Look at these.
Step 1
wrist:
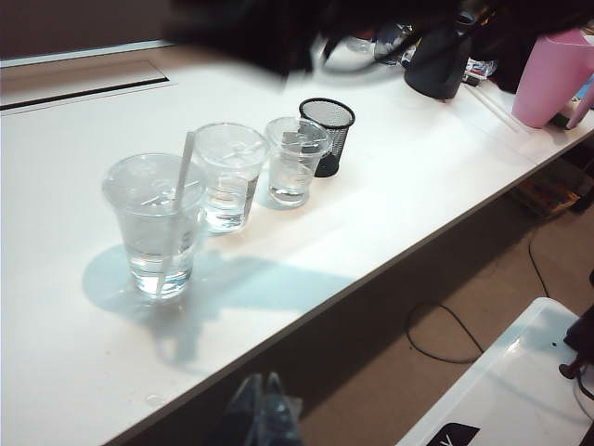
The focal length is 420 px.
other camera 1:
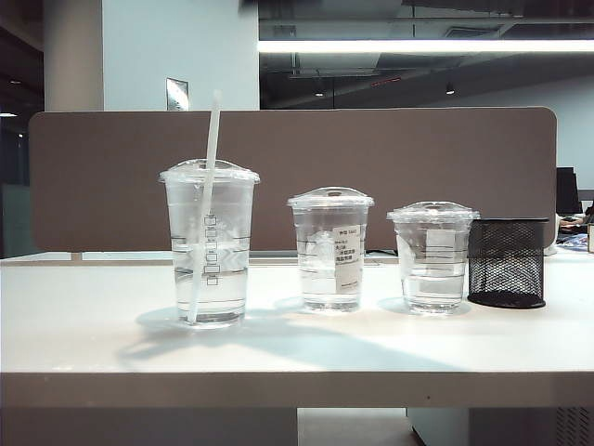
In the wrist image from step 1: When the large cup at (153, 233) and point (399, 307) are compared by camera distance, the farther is point (399, 307).
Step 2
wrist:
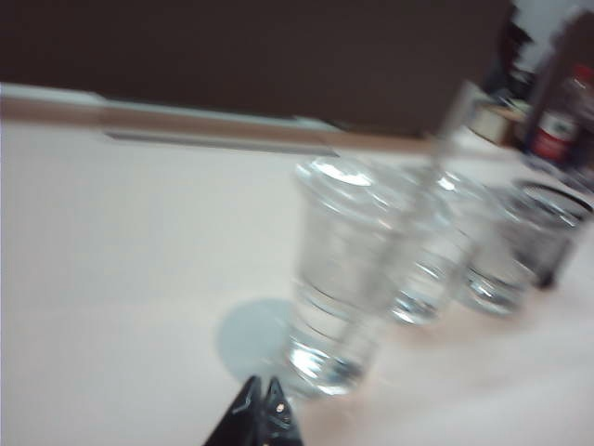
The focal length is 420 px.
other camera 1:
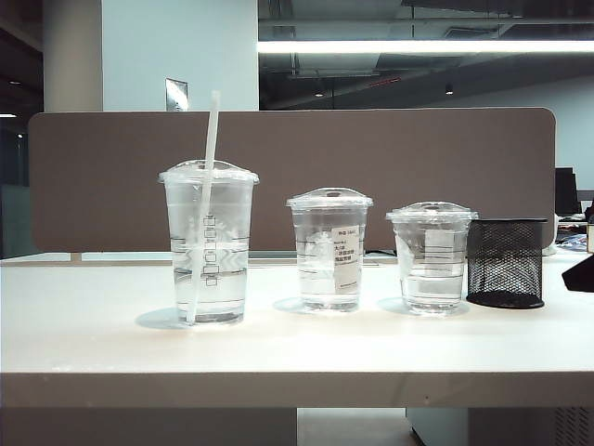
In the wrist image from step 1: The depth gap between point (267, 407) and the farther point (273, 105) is seventy-seven centimetres.
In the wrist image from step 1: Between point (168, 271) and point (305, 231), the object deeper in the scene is point (305, 231).
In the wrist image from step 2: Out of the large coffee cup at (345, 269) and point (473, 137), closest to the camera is the large coffee cup at (345, 269).
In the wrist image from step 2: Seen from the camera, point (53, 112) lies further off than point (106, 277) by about twenty-seven centimetres.
